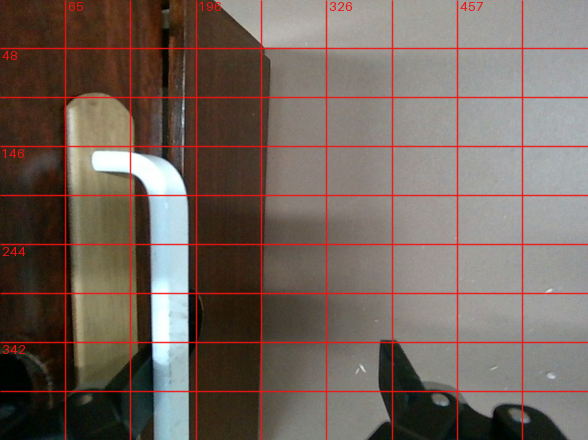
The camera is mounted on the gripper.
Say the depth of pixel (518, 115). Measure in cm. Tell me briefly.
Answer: Somewhere near 21.8 cm.
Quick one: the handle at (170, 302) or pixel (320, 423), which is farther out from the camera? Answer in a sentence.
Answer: Pixel (320, 423) lies farther out.
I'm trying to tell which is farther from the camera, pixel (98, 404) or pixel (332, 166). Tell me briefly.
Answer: Probably pixel (332, 166).
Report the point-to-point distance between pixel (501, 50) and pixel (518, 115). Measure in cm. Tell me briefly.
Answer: Estimated: 4.1 cm.
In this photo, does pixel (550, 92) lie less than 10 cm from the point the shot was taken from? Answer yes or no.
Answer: No
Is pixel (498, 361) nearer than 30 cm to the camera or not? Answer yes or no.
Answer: Yes
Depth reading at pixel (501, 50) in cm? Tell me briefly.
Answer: About 21.7 cm from the camera.
